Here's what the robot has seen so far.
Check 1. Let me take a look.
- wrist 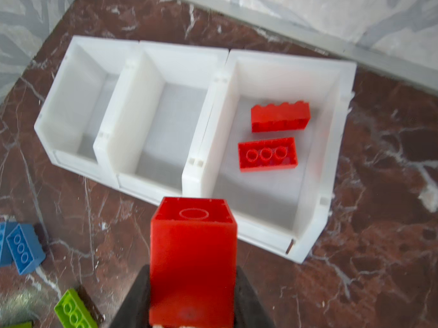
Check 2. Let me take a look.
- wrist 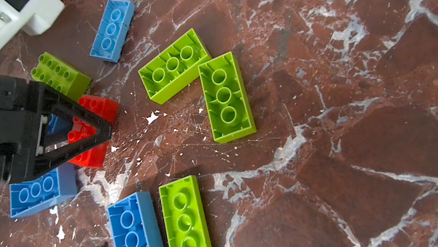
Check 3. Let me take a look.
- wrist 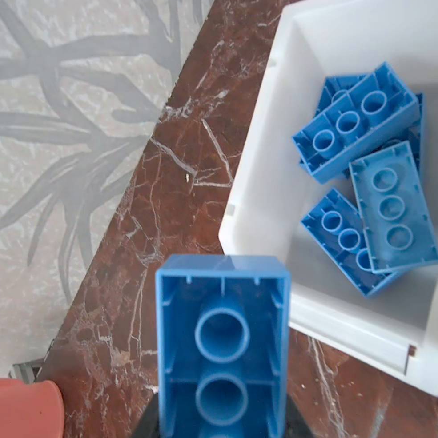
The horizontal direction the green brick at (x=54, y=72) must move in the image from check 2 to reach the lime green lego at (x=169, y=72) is right.
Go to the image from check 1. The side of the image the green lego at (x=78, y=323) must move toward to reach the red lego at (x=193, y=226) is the right.
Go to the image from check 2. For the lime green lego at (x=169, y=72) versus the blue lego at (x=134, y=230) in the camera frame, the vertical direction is up.
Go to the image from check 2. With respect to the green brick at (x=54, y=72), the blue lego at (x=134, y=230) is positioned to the right in the frame.
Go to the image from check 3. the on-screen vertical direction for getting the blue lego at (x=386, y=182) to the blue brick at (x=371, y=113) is up
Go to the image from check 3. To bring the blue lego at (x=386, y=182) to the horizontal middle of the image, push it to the left.
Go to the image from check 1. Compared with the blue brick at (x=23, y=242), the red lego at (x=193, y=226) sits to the right in the photo.
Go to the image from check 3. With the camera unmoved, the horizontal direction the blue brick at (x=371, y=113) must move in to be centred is left.
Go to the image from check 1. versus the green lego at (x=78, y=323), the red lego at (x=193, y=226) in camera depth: closer
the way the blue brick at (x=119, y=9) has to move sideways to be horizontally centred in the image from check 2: right.
